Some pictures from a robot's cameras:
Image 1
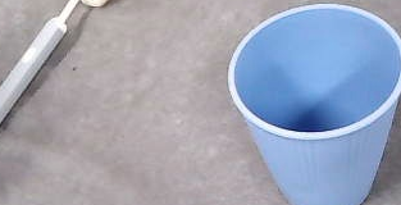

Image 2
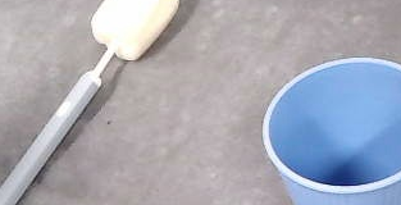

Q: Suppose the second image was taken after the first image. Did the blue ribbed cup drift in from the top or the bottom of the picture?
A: The top.
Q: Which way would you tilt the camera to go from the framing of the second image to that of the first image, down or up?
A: Down.
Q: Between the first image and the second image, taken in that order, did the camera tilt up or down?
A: Up.
